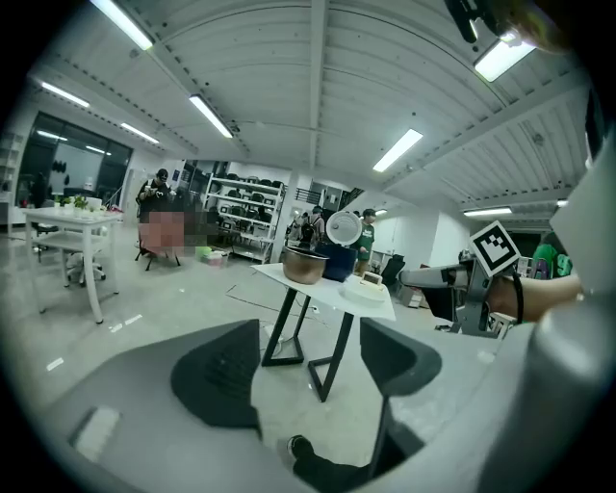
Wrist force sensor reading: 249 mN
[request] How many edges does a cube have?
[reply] A cube has 12 edges.
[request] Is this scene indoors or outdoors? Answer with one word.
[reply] Indoors
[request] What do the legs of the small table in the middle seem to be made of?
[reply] Black metal
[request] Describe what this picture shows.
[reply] A gripper faces a small white table with a pot and other items on it, in a bright workshop-like room with shelves and several people in the background.
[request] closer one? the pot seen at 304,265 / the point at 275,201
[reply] pot seen at 304,265
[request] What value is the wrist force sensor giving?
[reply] The wrist force sensor reads 249 mN.
